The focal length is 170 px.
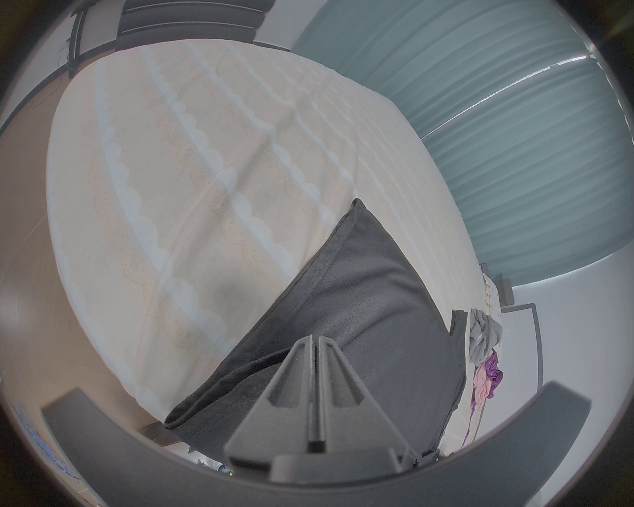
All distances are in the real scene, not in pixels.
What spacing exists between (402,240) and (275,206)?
9.02 inches

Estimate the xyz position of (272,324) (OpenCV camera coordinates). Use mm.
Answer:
(-33, 54, 124)

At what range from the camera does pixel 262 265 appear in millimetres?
136

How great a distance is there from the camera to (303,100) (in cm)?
23.8

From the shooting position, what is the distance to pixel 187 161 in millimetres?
114

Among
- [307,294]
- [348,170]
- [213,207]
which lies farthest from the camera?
[348,170]

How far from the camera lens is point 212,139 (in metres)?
0.13

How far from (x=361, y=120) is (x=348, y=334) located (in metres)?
0.45

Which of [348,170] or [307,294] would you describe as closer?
[307,294]

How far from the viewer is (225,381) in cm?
9.0

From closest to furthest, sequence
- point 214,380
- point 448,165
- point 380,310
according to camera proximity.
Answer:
point 214,380, point 380,310, point 448,165

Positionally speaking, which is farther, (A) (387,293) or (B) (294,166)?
(A) (387,293)

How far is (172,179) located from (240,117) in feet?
0.37

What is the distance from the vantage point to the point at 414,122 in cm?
103.3

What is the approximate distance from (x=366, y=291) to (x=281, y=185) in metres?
0.15

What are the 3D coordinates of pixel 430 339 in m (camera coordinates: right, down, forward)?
(0.210, 0.158, 0.259)

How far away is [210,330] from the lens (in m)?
0.10

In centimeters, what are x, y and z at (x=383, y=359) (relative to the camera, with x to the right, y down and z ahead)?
(8.1, 12.8, 18.0)

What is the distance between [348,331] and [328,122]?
1.055 ft

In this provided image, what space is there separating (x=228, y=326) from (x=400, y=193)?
1.225ft

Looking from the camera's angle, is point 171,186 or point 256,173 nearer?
point 171,186

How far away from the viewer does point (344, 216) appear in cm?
20.6

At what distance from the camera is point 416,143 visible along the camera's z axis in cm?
73.3
